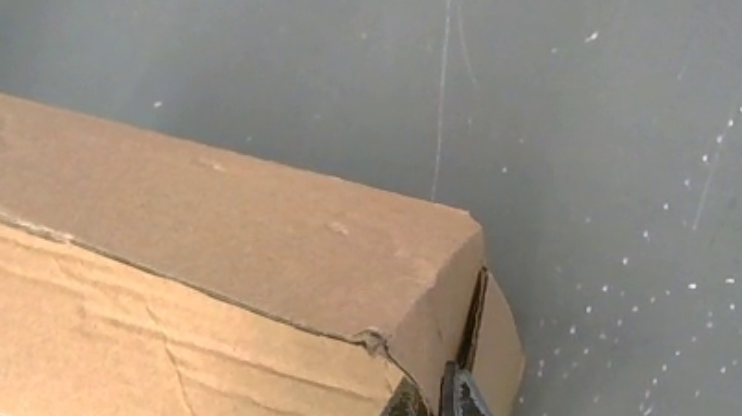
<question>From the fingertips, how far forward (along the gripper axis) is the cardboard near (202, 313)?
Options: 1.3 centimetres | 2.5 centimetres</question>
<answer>1.3 centimetres</answer>
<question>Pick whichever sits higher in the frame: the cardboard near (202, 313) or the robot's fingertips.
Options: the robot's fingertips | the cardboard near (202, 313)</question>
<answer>the cardboard near (202, 313)</answer>
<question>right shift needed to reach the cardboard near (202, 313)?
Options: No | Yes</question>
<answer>No</answer>
